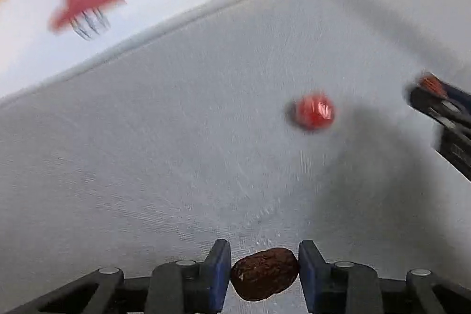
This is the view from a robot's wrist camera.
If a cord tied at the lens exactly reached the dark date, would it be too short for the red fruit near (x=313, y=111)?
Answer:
yes
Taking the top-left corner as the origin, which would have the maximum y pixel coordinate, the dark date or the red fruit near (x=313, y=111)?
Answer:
the dark date
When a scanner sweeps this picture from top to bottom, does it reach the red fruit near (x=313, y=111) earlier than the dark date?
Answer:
yes
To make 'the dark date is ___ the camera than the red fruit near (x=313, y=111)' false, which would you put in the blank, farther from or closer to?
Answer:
farther from
